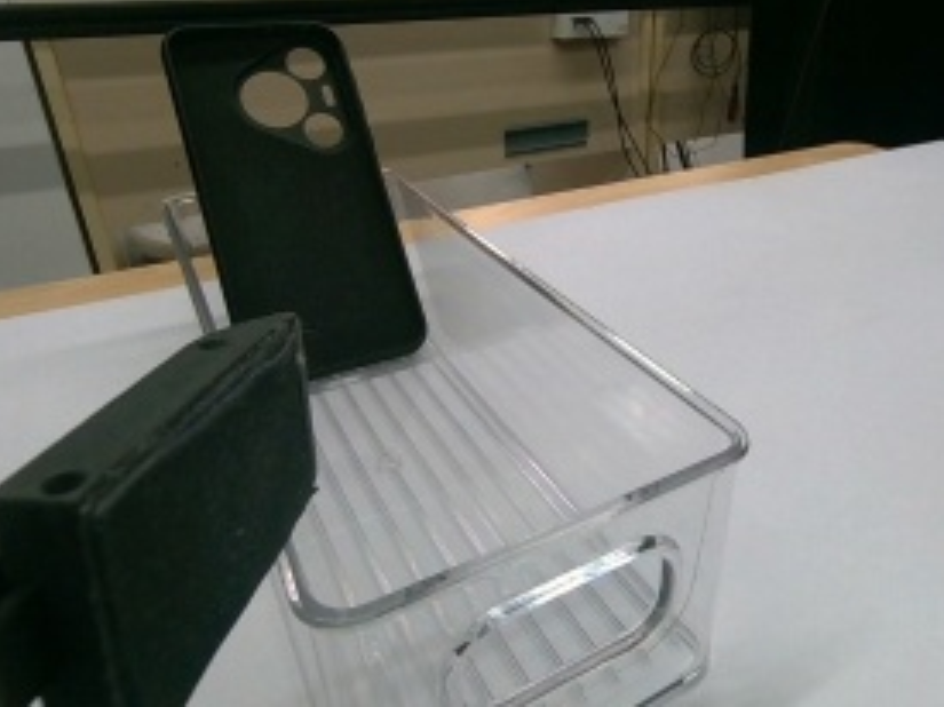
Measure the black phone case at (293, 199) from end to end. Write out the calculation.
Physical size ≈ 16.8 cm
Endpoints: (243, 24), (342, 370)
Apparent size = √((342 − 243)² + (370 − 24)²) = 360 px
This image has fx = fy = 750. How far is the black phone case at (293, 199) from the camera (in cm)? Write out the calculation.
Distance = focal length × physical size ÷ apparent size = 750 × 16.8 ÷ 360 = 35.0 cm
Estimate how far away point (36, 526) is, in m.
0.05
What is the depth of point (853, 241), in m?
0.48
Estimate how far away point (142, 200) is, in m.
1.31
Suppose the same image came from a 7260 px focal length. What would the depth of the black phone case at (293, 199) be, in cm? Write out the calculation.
Distance = focal length × physical size ÷ apparent size = 7260 × 16.8 ÷ 360 = 338.8 cm
